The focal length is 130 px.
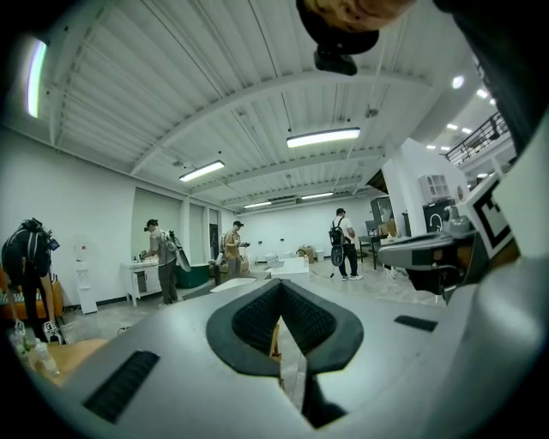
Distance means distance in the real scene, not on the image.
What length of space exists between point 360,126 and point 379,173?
2.555 meters

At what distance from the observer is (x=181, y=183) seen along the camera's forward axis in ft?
10.135

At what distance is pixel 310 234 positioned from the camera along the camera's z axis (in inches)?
200.02

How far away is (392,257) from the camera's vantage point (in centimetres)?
13.3

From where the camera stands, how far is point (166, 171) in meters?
2.395

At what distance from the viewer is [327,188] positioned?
163.44 inches

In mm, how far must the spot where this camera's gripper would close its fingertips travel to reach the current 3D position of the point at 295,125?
2298

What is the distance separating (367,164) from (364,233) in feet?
9.552

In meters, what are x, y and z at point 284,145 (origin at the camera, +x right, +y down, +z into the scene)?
(0.116, -1.385, 2.272)

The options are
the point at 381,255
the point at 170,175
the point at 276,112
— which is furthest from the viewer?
the point at 170,175

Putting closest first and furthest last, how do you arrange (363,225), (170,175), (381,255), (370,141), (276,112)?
(381,255)
(276,112)
(370,141)
(170,175)
(363,225)

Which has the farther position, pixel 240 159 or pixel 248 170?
pixel 248 170

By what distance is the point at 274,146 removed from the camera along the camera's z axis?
2.268 m

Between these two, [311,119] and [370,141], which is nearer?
[311,119]

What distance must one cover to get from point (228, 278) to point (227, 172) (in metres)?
2.557

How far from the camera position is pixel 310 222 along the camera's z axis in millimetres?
5100

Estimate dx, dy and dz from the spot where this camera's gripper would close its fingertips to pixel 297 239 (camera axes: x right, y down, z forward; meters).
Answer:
(0.756, 0.816, 5.037)

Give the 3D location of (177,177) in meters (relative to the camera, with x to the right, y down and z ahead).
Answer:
(-2.582, -1.031, 2.748)

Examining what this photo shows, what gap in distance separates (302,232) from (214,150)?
4151 millimetres

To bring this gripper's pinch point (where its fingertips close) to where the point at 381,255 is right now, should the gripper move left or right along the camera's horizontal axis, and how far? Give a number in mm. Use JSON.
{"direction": "right", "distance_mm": 140}

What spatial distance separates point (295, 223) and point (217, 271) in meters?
4.289

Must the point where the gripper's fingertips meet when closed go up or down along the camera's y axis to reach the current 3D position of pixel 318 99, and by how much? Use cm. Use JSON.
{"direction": "up", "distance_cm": 163.8}

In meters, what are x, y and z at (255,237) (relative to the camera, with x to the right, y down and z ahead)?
(-0.982, 0.847, 5.439)

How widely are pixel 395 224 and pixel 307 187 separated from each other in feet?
9.355

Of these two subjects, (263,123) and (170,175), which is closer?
(263,123)

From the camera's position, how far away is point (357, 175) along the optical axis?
12.435 feet

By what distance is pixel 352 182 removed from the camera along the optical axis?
12.879 ft
